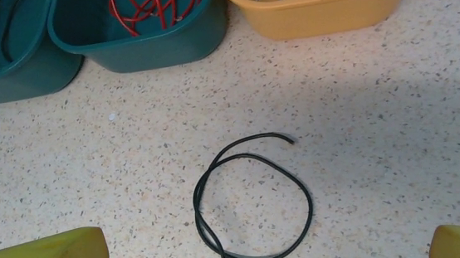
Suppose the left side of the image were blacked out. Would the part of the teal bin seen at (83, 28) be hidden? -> yes
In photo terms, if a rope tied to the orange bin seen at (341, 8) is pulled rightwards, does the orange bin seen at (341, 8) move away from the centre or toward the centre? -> away from the centre
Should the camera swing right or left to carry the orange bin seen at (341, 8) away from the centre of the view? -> left
